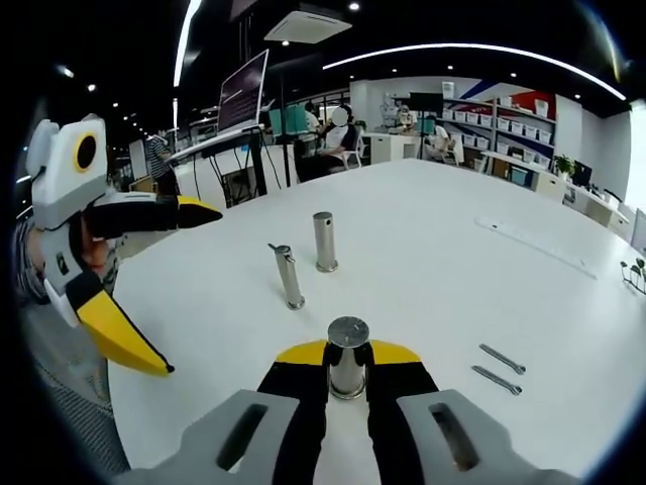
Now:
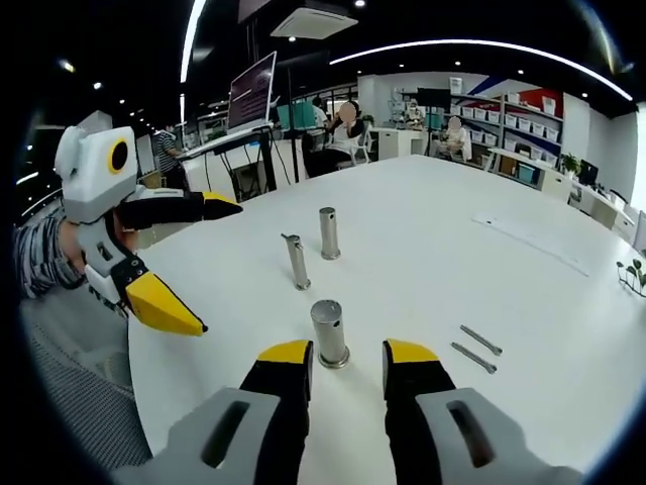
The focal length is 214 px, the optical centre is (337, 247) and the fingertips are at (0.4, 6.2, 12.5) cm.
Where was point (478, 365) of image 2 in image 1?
[500, 387]
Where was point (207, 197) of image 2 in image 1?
[182, 202]
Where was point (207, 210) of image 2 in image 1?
[183, 217]
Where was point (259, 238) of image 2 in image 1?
[247, 248]
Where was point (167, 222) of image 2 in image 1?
[137, 231]
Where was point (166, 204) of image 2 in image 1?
[136, 209]
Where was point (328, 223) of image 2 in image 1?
[324, 230]
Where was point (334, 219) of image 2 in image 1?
[331, 225]
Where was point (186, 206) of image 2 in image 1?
[159, 212]
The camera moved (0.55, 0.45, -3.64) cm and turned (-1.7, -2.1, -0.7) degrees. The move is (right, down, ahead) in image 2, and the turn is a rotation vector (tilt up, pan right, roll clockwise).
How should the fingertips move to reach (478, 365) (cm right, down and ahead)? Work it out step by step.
In image 1: (500, 387)
Lens distortion: too large to triangulate
Estimated depth: about 13.5 cm
Right of the camera: about 12.3 cm
Down from the camera: about 10.3 cm
Offset = (right, down, depth) - fingertips = (12.3, 10.3, 13.5) - (0.4, 6.2, 12.5) = (11.9, 4.1, 1.0) cm
Is that point where the fingertips would close? no
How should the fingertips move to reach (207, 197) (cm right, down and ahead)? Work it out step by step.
In image 1: (182, 202)
Lens distortion: too large to triangulate
Estimated depth: about 18.3 cm
Right of the camera: about -13.1 cm
Down from the camera: about -5.0 cm
Offset = (right, down, depth) - fingertips = (-13.1, -5.0, 18.3) - (0.4, 6.2, 12.5) = (-13.5, -11.2, 5.8) cm
Is that point where the fingertips would close? no
